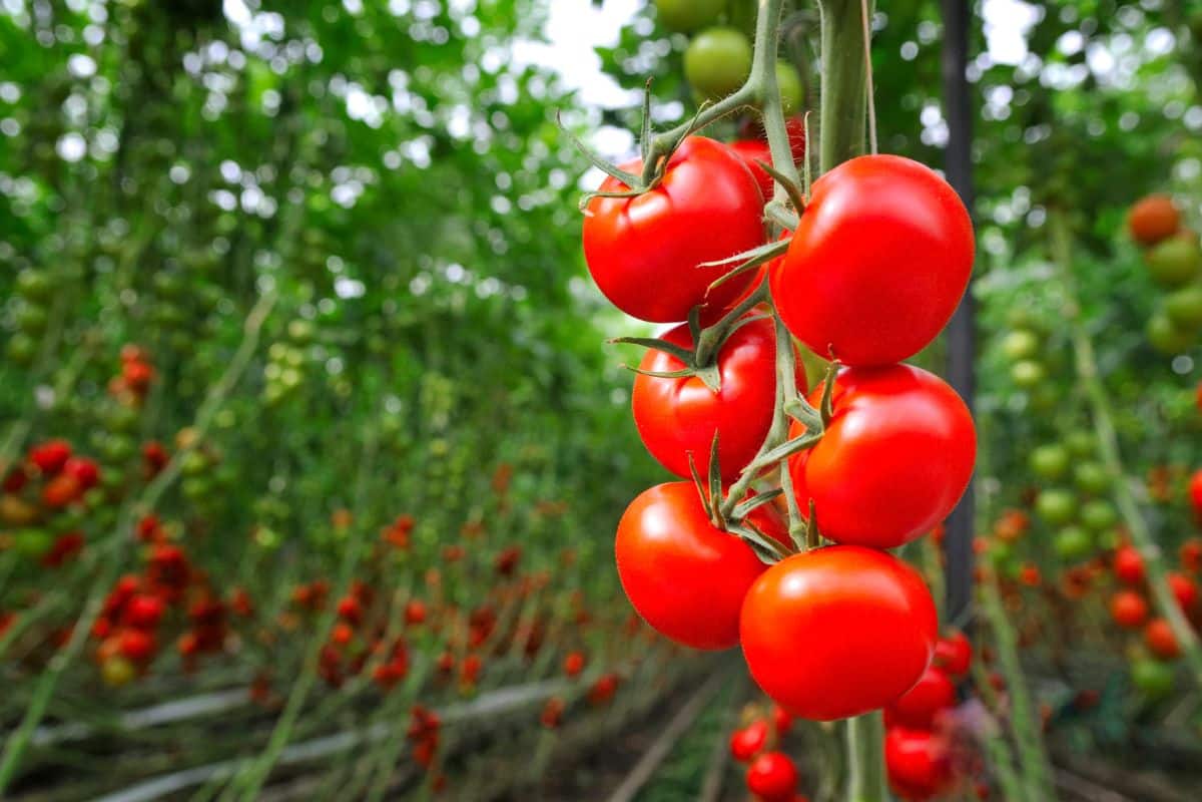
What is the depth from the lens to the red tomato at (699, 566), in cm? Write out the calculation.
Edge pixels: (621, 515), (738, 643)
Actual size across the view ≈ 8.5 cm
Size in the image = √((738 − 621)² + (643 − 515)²) = 173 px
Focal length ≈ 770 px
Distance from the camera = focal length × actual size ÷ size in the image = 770 × 8.5 ÷ 173 = 37.8 cm
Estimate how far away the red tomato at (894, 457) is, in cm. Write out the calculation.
Edge pixels: (791, 458), (976, 458)
Actual size across the view ≈ 8.0 cm
Size in the image = 976 − 791 = 185 px
Distance from the camera = focal length × actual size ÷ size in the image = 770 × 8.0 ÷ 185 = 33.3 cm
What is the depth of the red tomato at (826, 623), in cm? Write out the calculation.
Edge pixels: (739, 633), (937, 633)
Actual size across the view ≈ 8.2 cm
Size in the image = 937 − 739 = 198 px
Distance from the camera = focal length × actual size ÷ size in the image = 770 × 8.2 ÷ 198 = 31.9 cm
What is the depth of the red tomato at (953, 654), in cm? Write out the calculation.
Edge pixels: (955, 631), (954, 677)
Actual size across the view ≈ 4.8 cm
Size in the image = √((955 − 954)² + (677 − 631)²) = 46 px
Distance from the camera = focal length × actual size ÷ size in the image = 770 × 4.8 ÷ 46 = 80.3 cm
